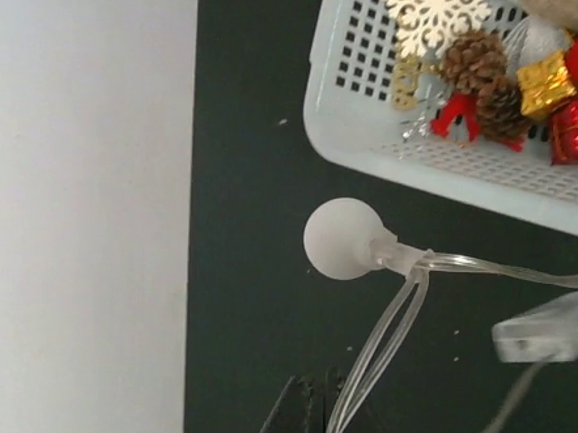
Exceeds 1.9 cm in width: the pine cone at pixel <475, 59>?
Yes.
